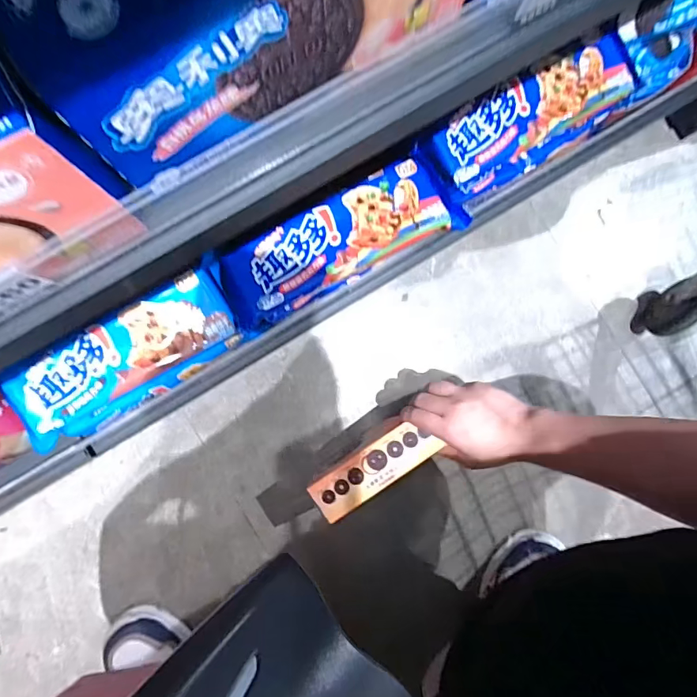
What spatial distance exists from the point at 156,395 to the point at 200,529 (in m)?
0.276

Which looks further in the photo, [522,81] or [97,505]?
[97,505]

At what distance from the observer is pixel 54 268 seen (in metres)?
0.227

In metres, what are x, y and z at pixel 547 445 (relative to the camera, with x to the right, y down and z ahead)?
(0.197, 0.096, 0.437)

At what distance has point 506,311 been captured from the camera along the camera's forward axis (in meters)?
0.661

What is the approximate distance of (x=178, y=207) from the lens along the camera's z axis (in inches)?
9.82

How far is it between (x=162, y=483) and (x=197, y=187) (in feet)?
1.660

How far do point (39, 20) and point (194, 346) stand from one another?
0.275m

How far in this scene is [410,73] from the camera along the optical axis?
0.256m

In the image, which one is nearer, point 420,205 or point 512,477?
point 420,205

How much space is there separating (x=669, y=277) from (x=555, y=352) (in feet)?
0.689

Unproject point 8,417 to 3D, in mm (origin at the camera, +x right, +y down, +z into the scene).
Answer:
(-298, 61, 385)

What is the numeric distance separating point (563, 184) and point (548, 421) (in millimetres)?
400

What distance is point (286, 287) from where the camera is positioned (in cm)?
39.8

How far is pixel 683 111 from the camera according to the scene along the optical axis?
0.630 m

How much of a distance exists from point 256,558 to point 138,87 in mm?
604

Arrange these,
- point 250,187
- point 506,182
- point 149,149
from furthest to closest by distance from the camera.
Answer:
point 506,182, point 250,187, point 149,149

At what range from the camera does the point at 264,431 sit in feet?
2.085

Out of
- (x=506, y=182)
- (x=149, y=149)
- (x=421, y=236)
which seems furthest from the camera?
(x=506, y=182)

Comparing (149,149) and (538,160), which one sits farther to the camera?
(538,160)

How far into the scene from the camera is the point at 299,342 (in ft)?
2.105

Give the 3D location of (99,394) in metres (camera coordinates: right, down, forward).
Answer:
(-0.225, 0.042, 0.398)

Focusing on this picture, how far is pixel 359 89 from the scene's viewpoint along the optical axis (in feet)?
0.817
